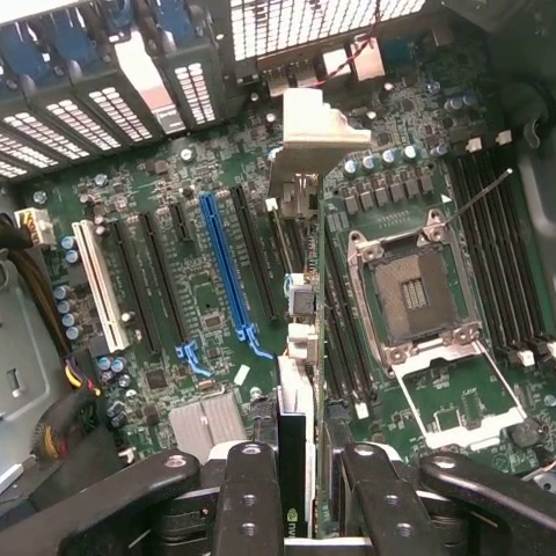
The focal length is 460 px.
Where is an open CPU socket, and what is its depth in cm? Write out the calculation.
Pixel: (412, 291)
Opposite edges: (391, 235), (473, 449)
Apparent span = √((473 - 391)² + (449 - 235)²) = 229 px
Real span ≈ 13.9 cm
Distance from the camera = focal length · real span / apparent span = 460 · 13.9 / 229 = 27.9 cm
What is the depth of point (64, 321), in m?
0.296
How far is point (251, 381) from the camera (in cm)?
30.7
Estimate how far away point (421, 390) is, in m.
0.313
